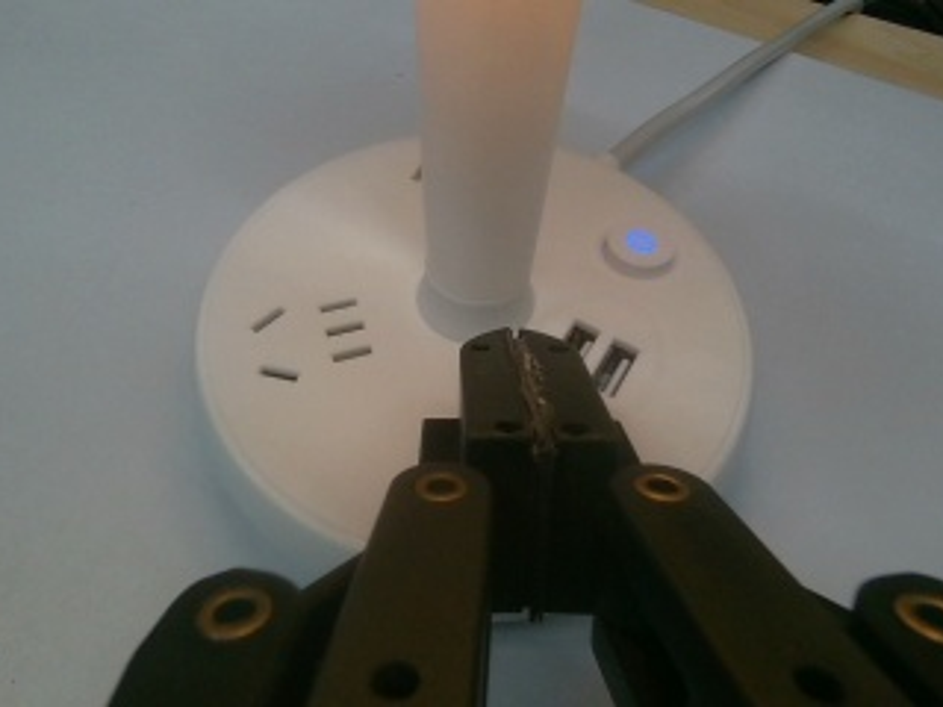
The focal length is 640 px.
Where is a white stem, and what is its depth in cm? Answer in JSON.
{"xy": [490, 145], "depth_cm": 8.6}
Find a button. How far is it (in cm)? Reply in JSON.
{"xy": [637, 245], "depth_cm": 14.3}
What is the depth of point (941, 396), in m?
0.162
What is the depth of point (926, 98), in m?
0.241
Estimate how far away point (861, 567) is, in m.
0.136
